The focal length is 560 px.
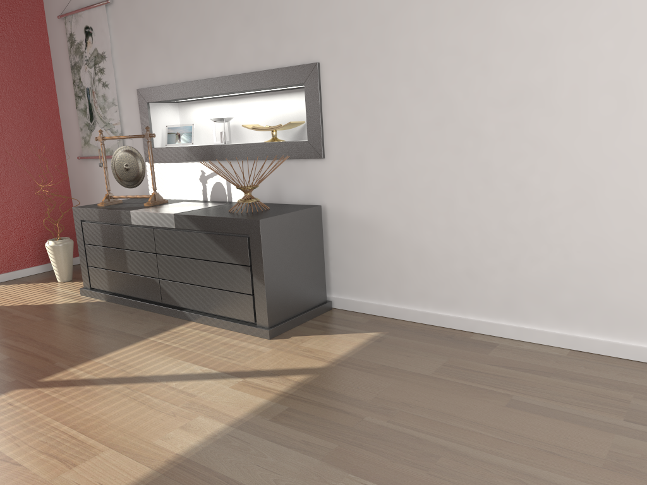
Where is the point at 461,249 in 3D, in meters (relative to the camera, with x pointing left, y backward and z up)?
(-0.67, -2.72, -0.03)

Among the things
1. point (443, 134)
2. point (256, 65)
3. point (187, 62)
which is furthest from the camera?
point (187, 62)

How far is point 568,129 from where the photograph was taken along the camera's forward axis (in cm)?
233

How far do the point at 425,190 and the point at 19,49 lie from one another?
3.49m

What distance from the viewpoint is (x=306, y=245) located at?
3.02 m

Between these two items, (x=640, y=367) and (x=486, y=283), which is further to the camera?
(x=486, y=283)

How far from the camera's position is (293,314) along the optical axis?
2975 millimetres

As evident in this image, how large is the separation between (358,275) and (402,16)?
4.44ft

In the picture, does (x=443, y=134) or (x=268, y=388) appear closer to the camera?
(x=268, y=388)

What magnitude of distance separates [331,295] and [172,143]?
1655mm

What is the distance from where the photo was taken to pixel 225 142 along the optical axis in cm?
369

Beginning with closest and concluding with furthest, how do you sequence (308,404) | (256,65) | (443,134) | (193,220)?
(308,404) < (443,134) < (193,220) < (256,65)

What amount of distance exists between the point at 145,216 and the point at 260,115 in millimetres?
1005

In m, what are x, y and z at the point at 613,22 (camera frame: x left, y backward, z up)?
(-1.12, -2.16, 0.85)

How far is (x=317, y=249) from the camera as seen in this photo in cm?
310

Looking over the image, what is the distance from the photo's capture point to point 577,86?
7.48 ft

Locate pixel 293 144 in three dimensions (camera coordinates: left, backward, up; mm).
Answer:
(171, -3193, 560)

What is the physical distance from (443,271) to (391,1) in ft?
4.38

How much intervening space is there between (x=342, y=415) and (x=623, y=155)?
150 centimetres

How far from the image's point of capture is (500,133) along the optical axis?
2504 millimetres

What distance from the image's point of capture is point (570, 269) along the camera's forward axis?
2.43 meters

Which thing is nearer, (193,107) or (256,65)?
(256,65)

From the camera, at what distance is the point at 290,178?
10.8ft
